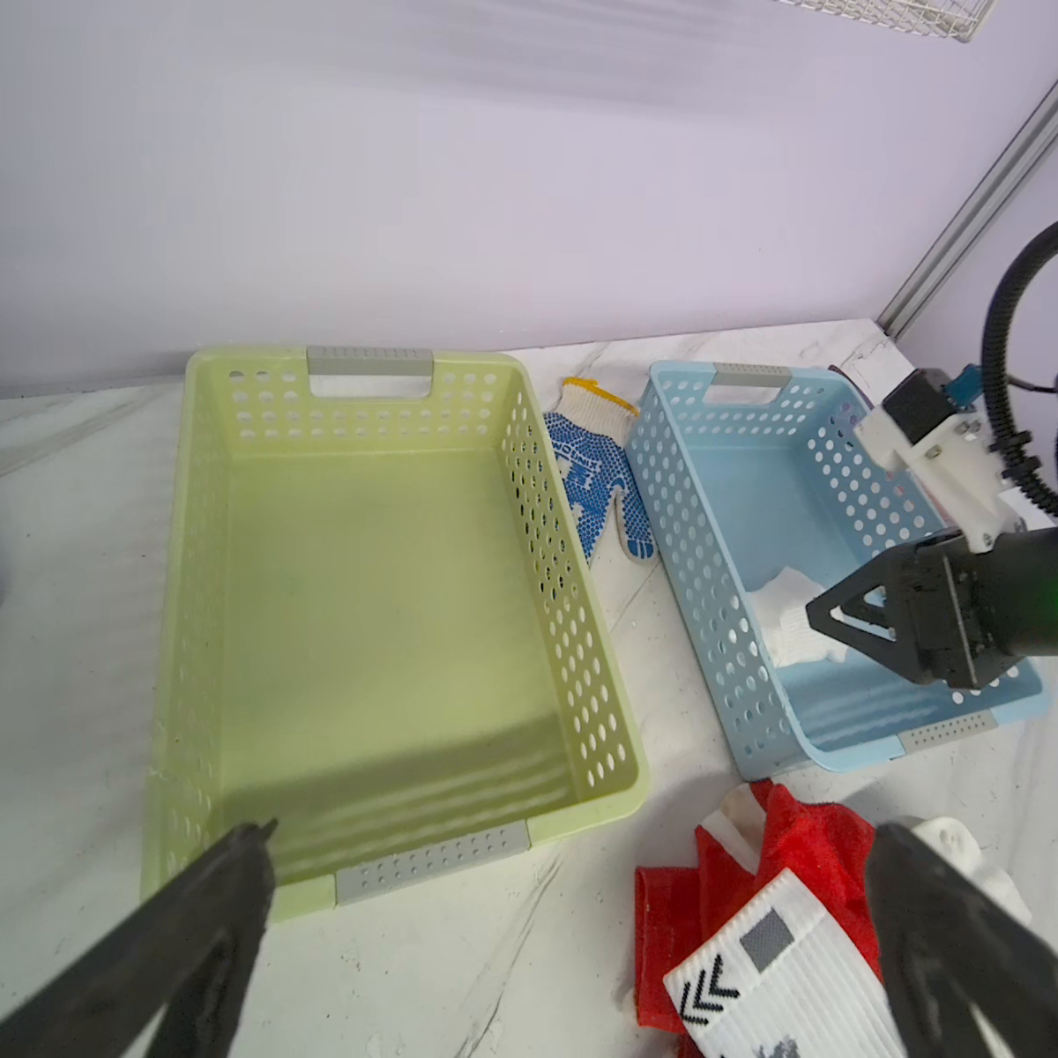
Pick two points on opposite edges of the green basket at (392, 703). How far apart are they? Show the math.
Real size ~ 29.3 cm
Opposite edges: (393, 887), (404, 350)
Size in pixels = sqrt((404 - 393)**2 + (887 - 350)**2) = 537 px
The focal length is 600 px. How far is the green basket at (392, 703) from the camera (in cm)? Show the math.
Depth = focal length * real size / size in pixels = 600 * 29.3 / 537 = 32.7 cm
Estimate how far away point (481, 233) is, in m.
0.484
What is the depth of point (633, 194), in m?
0.517
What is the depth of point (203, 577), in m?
0.317
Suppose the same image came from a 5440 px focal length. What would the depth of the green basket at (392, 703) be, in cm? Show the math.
Depth = focal length * real size / size in pixels = 5440 * 29.3 / 537 = 296.8 cm
